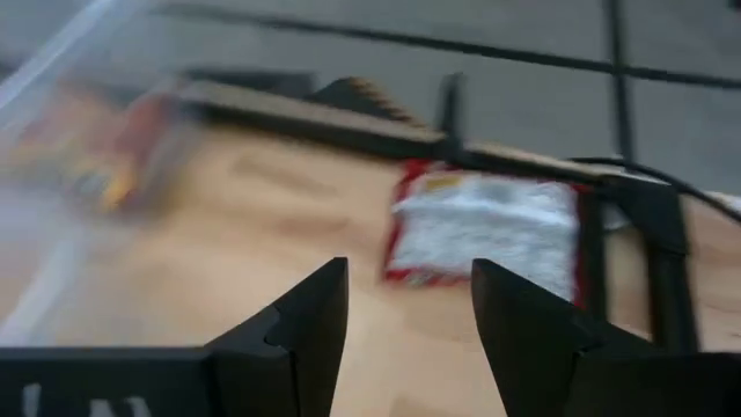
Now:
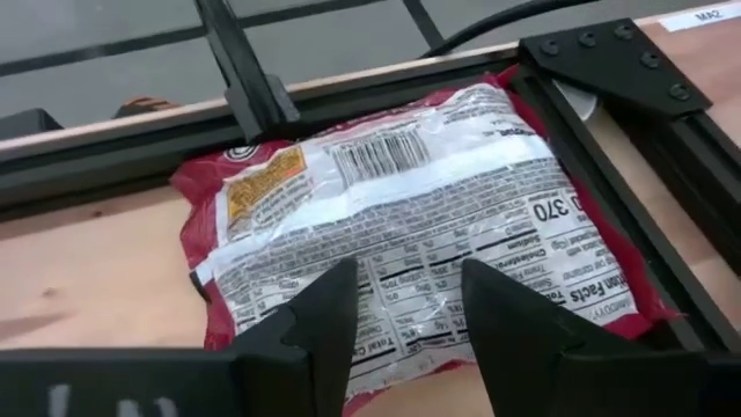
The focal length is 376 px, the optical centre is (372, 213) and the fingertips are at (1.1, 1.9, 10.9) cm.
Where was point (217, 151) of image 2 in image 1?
[426, 159]
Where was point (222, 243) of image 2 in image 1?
[412, 198]
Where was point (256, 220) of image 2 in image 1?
[433, 195]
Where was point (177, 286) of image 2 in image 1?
[383, 207]
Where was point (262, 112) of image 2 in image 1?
[452, 153]
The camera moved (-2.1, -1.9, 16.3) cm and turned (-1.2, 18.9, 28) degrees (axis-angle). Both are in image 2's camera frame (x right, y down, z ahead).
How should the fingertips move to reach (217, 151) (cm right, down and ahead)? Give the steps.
Match in image 1: (426, 159)
Lens distortion: small
Corrected for the turn = (426, 159) rotated by (1.2, -18.9, -28) degrees = (271, 161)
Disparity in x = 271 − 217 = 54 px
Pixels from centre = 271 − 372 = -101 px
Depth = (focal length × move right − pixels from centre × move ahead) / disparity = (376 × (-2.1) − (-101) × 16.3) / 54 = (-789.6 − (-1646.3)) / 54 = 856.7 / 54 = 15.9 cm
Right of the camera = (x − centre x) × depth / focal length = (217 − 372) × 15.9 / 376 = -6.6 cm
Down from the camera = (y − centre y) × depth / focal length = (151 − 213) × 15.9 / 376 = -2.6 cm
From the fingertips = (right, down, depth) − fingertips = (-6.6, -2.6, 15.9) − (1.1, 1.9, 10.9) = (-7.7, -4.5, 5.0) cm
Between the fingers? no
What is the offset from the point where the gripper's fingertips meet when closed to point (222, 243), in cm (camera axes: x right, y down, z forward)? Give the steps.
Match in image 1: (412, 198)
Lens distortion: small
Corrected for the turn = (412, 198) rotated by (1.2, -18.9, -28) degrees = (277, 203)
Disparity in x = 277 − 222 = 55 px
Pixels from centre = 277 − 372 = -95 px
Depth = (focal length × move right − pixels from centre × move ahead) / disparity = (376 × (-2.1) − (-95) × 16.3) / 55 = (-789.6 − (-1548.5)) / 55 = 758.9 / 55 = 13.8 cm
Right of the camera = (x − centre x) × depth / focal length = (222 − 372) × 13.8 / 376 = -5.5 cm
Down from the camera = (y − centre y) × depth / focal length = (243 − 213) × 13.8 / 376 = 1.1 cm
From the fingertips = (right, down, depth) − fingertips = (-5.5, 1.1, 13.8) − (1.1, 1.9, 10.9) = (-6.6, -0.8, 2.9) cm
Between the fingers? no
